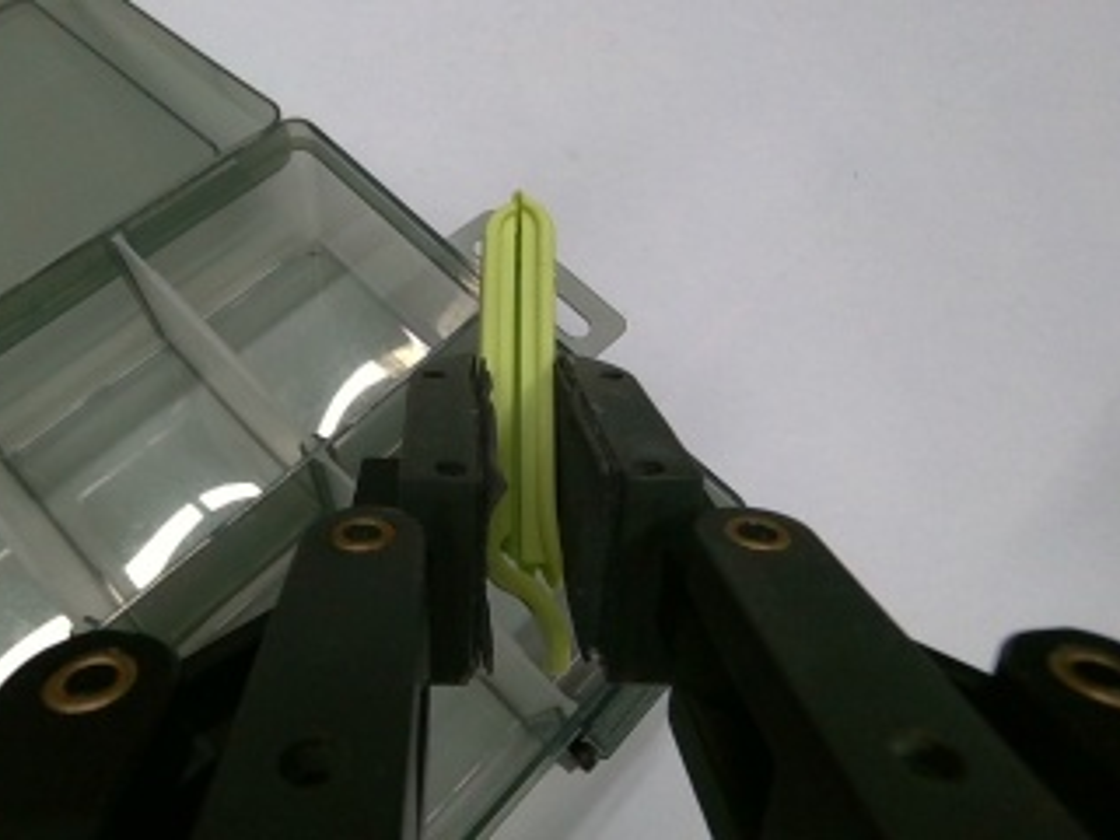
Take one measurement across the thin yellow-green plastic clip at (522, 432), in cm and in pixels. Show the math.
True span ~ 5.2 cm
Endpoints: (514, 201), (529, 610)
Apparent span = sqrt((529 - 514)**2 + (610 - 201)**2) = 409 px
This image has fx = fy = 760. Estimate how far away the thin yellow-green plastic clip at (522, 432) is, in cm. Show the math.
Distance = focal length * true span / apparent span = 760 * 5.2 / 409 = 9.7 cm
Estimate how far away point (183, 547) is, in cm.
16.7
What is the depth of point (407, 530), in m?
0.072
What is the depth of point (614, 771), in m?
0.156
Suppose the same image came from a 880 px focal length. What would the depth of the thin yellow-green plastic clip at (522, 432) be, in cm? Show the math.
Distance = focal length * true span / apparent span = 880 * 5.2 / 409 = 11.2 cm
